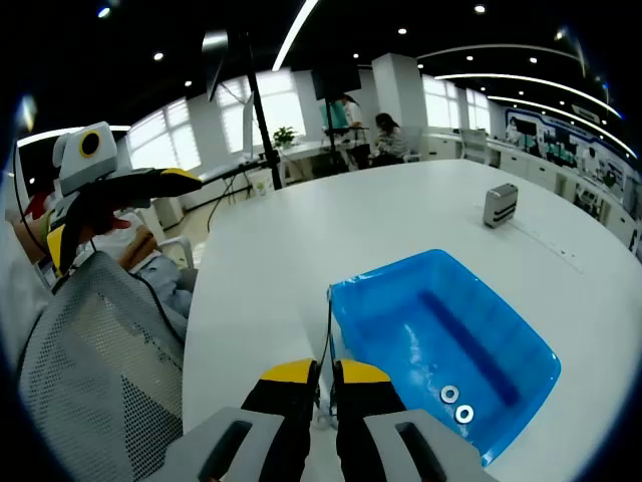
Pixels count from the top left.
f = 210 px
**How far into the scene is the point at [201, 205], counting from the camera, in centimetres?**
376.1

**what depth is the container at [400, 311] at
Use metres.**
0.191

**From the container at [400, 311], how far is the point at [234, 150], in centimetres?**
429.4

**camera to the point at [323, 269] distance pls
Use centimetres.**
27.3

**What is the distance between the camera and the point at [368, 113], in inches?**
146.4

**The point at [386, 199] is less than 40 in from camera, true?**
yes

